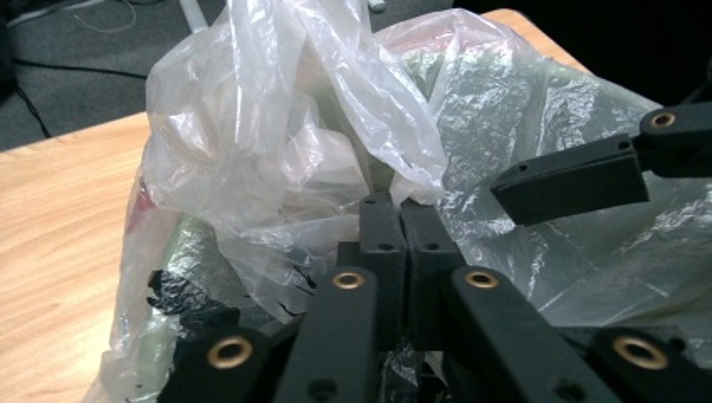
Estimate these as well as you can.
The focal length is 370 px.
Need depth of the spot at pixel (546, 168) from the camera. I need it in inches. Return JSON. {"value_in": 3.6}
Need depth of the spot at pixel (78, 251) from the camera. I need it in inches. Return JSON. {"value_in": 11.9}
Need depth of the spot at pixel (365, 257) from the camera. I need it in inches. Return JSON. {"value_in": 3.1}
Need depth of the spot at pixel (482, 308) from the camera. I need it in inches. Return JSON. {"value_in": 2.4}
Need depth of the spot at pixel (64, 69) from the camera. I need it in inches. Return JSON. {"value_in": 50.3}
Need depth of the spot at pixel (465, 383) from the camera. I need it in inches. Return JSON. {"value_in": 2.5}
